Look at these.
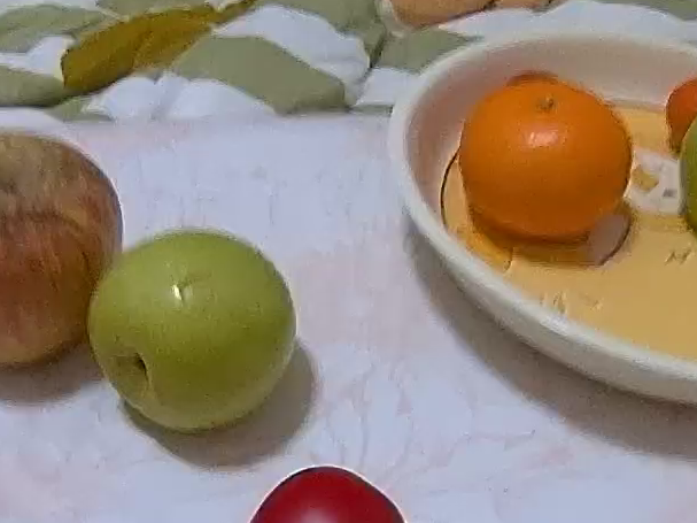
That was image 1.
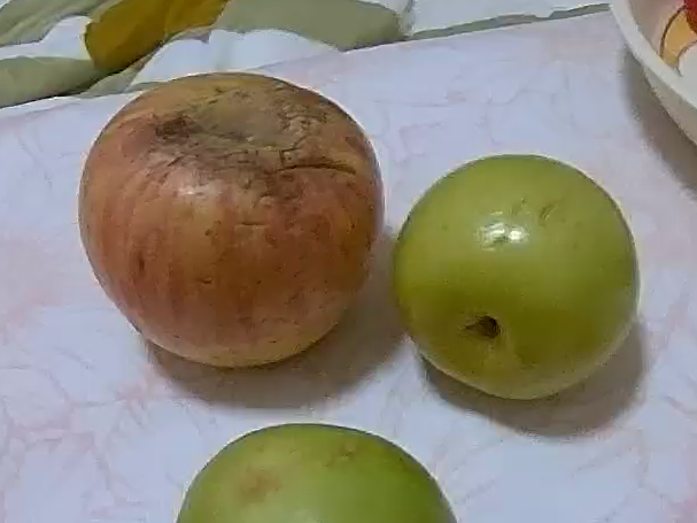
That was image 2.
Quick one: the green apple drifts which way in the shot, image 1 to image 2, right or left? right
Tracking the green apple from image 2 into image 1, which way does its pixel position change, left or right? left
